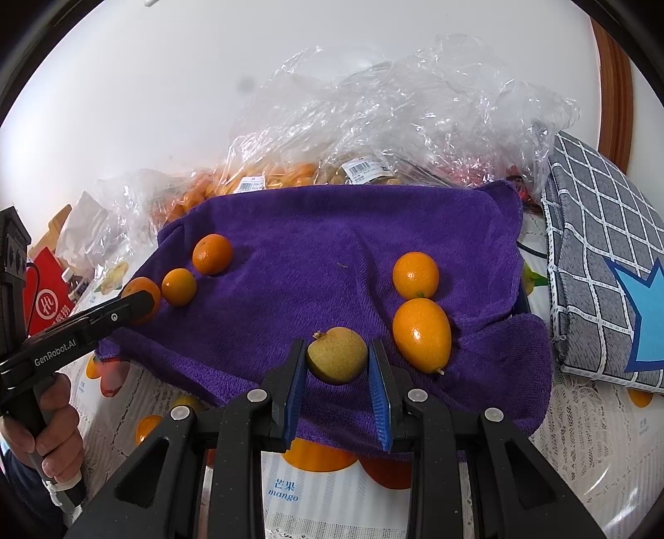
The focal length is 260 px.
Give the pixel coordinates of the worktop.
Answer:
(332, 510)

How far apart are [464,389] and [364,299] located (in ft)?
0.274

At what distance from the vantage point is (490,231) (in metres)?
0.176

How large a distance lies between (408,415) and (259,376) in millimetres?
104

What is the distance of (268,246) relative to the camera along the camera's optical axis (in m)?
0.246

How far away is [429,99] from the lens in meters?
0.228

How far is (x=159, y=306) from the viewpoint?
17.2 centimetres

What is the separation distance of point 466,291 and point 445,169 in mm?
157

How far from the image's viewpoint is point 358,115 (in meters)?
0.283

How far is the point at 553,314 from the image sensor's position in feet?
0.407

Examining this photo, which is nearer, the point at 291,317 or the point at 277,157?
the point at 291,317

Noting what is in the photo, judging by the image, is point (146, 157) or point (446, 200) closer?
point (446, 200)

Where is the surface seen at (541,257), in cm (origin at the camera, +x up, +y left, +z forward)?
(2.3, -19.1, 18.1)

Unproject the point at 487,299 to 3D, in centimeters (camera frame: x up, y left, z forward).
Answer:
(-1.2, -9.9, 14.7)

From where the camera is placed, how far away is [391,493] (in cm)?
9.2

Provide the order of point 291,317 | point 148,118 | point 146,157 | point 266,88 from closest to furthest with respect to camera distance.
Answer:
point 291,317
point 266,88
point 148,118
point 146,157

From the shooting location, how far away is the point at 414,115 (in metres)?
0.255

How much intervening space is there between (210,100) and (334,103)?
0.774 feet

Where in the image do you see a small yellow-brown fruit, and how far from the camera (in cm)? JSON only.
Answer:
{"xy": [337, 360], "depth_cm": 10.4}
